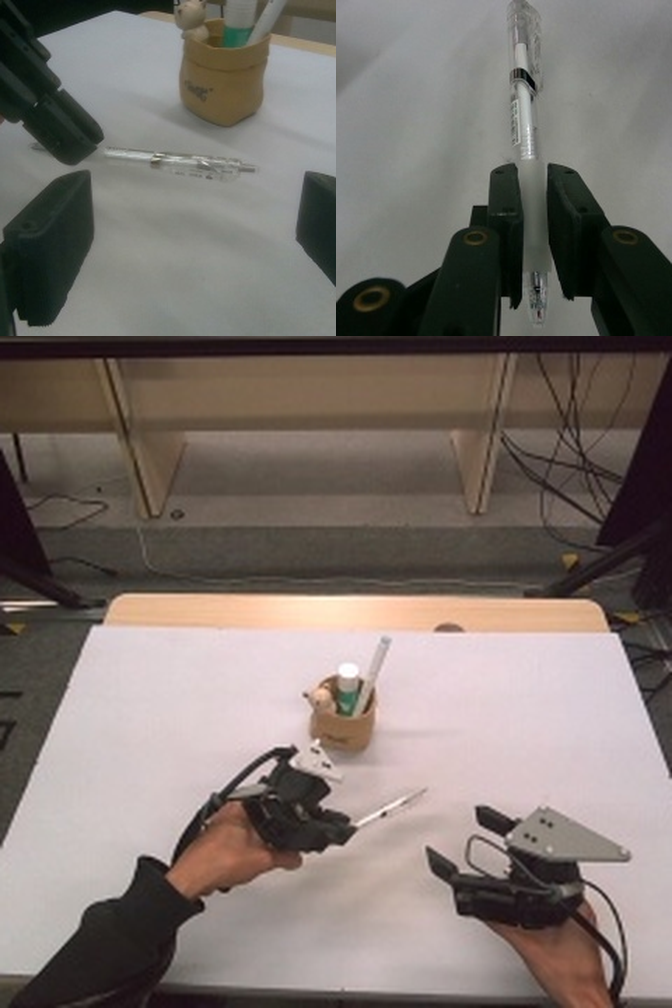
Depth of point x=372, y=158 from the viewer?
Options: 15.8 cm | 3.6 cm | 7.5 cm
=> 15.8 cm
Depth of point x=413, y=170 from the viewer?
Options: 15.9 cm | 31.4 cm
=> 15.9 cm
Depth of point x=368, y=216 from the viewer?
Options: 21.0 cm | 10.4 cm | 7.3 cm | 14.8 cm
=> 14.8 cm
